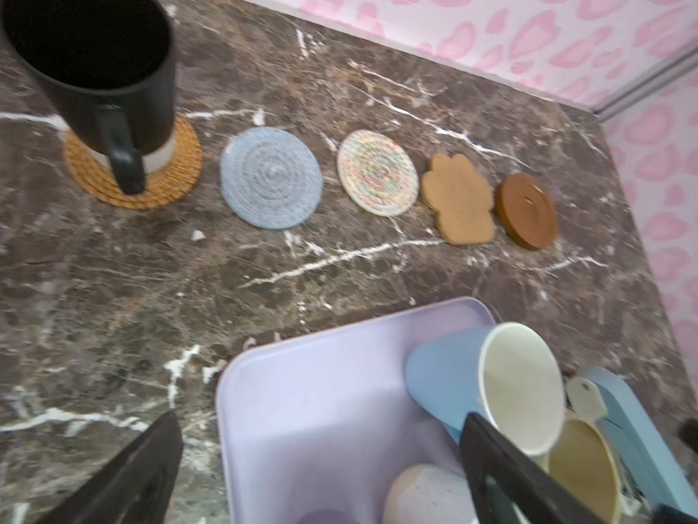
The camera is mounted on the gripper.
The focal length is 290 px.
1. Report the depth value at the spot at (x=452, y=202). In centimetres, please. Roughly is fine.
39
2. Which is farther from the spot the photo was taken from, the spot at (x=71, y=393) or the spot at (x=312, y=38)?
spot at (x=312, y=38)
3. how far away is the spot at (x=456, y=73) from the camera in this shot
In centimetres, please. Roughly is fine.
49
